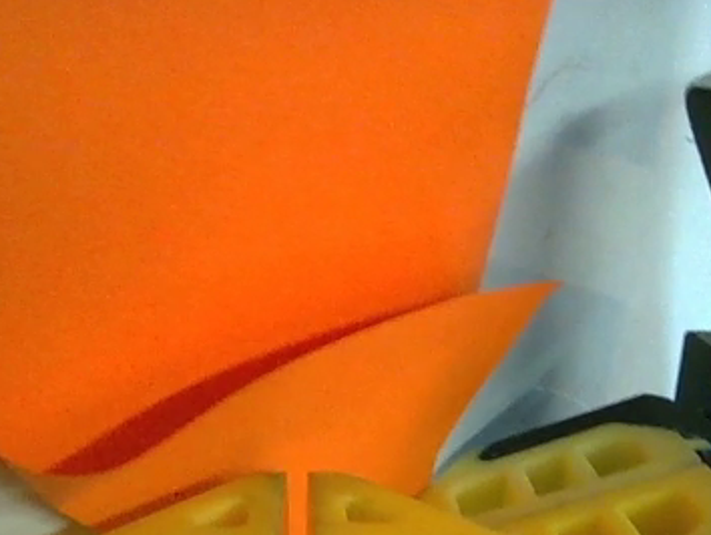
Input: what is distance of the orange paper at pixel column 223, row 39 to the camera
(in centimetres)
Output: 7.8 centimetres
Input: Who is nearer to the camera, the point at column 99, row 13 or the point at column 517, row 206?
Output: The point at column 99, row 13
Input: From the camera, how far is the point at column 288, row 135? (in centimetres)
Output: 9.1 centimetres
Input: Which is the more faraway one, the point at column 63, row 63 or the point at column 340, row 27?
Output: The point at column 340, row 27
Input: Let me check the distance from the point at column 418, row 437 to the orange paper at pixel column 223, row 39. (in centimetres)
Output: 8.2 centimetres
